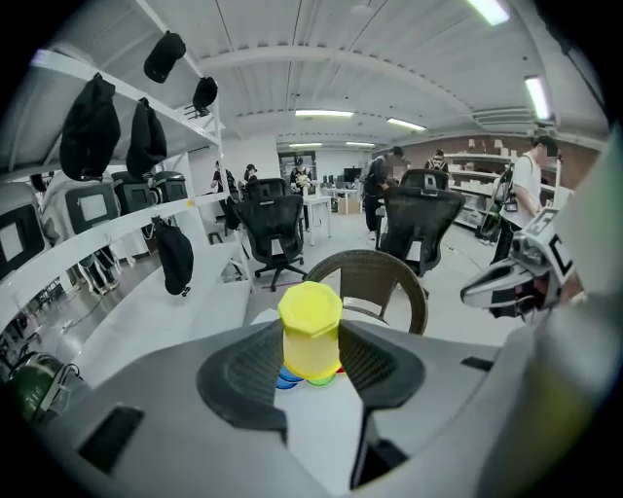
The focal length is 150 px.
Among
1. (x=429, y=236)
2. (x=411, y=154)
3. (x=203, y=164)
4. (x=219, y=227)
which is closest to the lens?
(x=429, y=236)

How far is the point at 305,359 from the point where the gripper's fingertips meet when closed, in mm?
46

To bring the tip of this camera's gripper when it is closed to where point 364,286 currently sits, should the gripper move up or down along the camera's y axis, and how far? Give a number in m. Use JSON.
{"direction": "down", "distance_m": 0.145}

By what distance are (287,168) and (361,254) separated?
5.110 m

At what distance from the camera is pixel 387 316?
3.455ft

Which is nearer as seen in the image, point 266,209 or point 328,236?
point 266,209

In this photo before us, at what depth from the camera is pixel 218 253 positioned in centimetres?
100.3

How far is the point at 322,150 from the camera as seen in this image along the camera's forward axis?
4.764 m

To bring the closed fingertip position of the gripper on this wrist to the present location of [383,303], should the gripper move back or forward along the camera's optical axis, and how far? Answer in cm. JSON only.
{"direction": "forward", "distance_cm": 56.7}

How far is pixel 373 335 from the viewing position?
0.080 m

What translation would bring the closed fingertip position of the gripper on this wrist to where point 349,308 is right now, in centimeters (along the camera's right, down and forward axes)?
(20.8, 27.7, 64.8)

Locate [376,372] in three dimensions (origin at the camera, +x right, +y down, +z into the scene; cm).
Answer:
(4.0, 7.6, 6.9)

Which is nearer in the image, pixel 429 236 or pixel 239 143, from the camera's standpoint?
pixel 429 236

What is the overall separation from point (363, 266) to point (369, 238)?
6.869 feet

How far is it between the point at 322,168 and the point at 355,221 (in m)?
2.666

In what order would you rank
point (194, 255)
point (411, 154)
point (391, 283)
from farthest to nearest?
point (411, 154) → point (194, 255) → point (391, 283)

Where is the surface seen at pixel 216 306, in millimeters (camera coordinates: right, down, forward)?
(-790, 491, 1065)

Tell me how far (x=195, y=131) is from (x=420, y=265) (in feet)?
5.621

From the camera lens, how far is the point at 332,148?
4.755 meters

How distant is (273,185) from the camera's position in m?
0.950

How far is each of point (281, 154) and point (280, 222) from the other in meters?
4.737

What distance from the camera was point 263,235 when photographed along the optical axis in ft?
4.021

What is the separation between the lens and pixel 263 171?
419.9 centimetres

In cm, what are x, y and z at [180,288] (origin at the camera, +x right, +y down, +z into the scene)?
(-47.7, 14.6, 42.5)

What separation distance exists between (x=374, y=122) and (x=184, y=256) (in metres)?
5.368

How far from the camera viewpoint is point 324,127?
12.825 ft

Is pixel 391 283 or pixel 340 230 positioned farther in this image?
pixel 340 230
